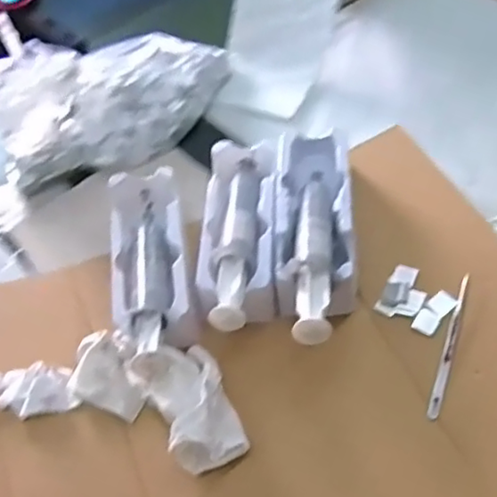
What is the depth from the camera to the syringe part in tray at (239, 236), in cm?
59.0
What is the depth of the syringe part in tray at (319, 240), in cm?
56.9
